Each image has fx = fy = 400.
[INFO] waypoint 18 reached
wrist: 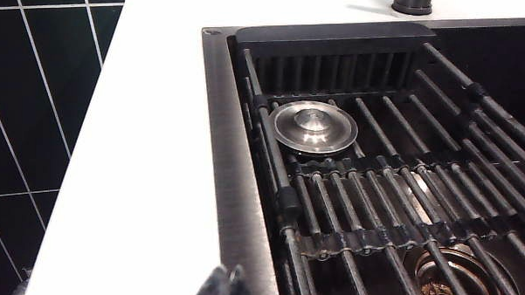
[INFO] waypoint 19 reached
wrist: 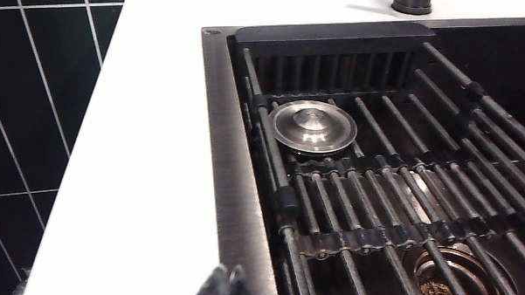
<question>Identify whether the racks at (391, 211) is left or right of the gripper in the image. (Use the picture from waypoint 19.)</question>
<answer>Right.</answer>
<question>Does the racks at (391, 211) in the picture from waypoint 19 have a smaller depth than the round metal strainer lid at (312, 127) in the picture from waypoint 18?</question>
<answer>Yes.</answer>
